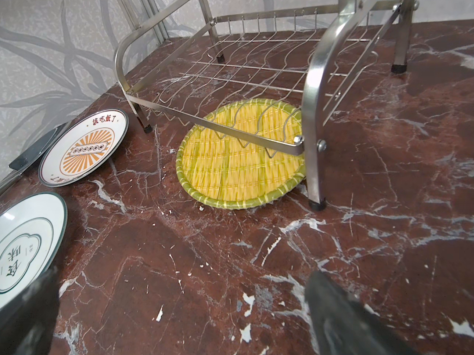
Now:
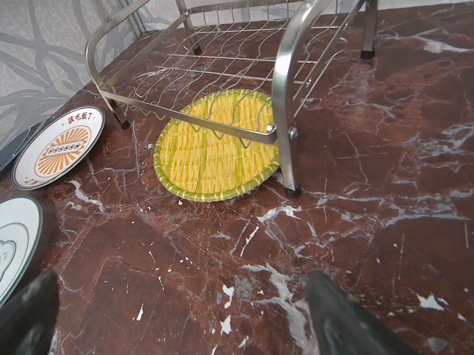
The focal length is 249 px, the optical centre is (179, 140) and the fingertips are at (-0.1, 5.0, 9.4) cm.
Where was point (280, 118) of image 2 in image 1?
[309, 130]
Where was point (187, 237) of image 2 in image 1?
[207, 243]
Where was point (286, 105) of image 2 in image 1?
[316, 117]
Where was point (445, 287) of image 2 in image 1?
out of view
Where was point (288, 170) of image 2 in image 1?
[313, 182]
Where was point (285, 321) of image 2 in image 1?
[307, 334]
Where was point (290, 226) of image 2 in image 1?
[314, 239]
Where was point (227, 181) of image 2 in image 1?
[250, 190]
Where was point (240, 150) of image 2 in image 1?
[263, 159]
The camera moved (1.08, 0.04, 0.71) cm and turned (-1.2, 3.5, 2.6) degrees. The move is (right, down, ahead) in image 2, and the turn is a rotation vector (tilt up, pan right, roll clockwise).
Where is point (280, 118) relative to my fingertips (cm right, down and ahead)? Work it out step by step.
In image 1: (309, 130)
Lens distortion: small
With the camera's turn undone = (309, 130) rotated by (1.2, -3.5, -2.6) degrees = (290, 120)
Parallax in x = 290 − 280 = 10 px
Pixels from centre = 290 − 179 = 111 px
Depth = (focal length × move right − pixels from centre × move ahead) ÷ parallax = (249 × 1.08 − 111 × 0.71) ÷ 10 = (268.92 − 78.81) ÷ 10 = 190.11 ÷ 10 = 19.0 cm
Right of the camera = (x − centre x) × depth ÷ focal length = (280 − 179) × 19.0 ÷ 249 = 7.7 cm
Down from the camera = (y − centre y) × depth ÷ focal length = (118 − 140) × 19.0 ÷ 249 = -1.7 cm
Offset = (right, down, depth) − fingertips = (7.7, -1.7, 19.0) − (-0.1, 5.0, 9.4) = (7.8, -6.7, 9.6) cm
Between the fingers? no
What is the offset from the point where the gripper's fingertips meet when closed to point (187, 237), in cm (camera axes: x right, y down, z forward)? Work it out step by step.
In image 1: (207, 243)
Lens distortion: small
With the camera's turn undone = (207, 243) rotated by (1.2, -3.5, -2.6) degrees = (196, 235)
Parallax in x = 196 − 187 = 9 px, too small to triangulate
Depth by eye ≈ 27.2 cm
Right of the camera ≈ 0.9 cm
Down from the camera ≈ 9.9 cm
Offset = (right, down, depth) − fingertips = (0.9, 9.9, 27.2) − (-0.1, 5.0, 9.4) = (1.0, 4.9, 17.8) cm
Between the fingers? no
